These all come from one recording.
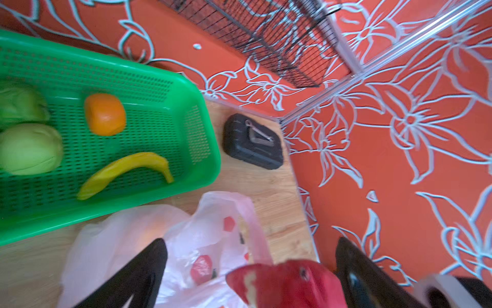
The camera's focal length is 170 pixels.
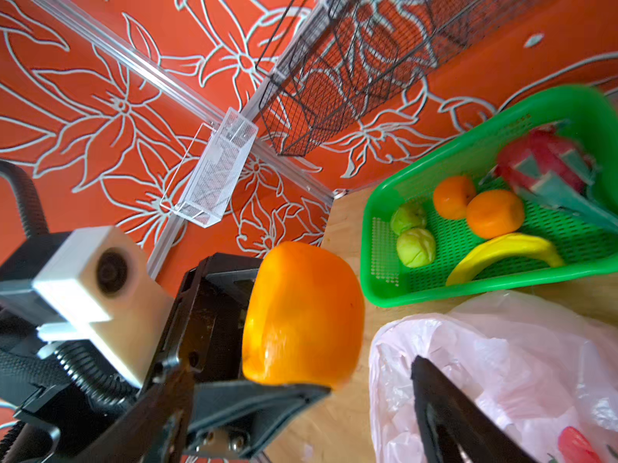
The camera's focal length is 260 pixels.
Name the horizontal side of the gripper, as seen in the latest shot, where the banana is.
Right.
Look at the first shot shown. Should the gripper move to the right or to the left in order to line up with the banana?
Left.
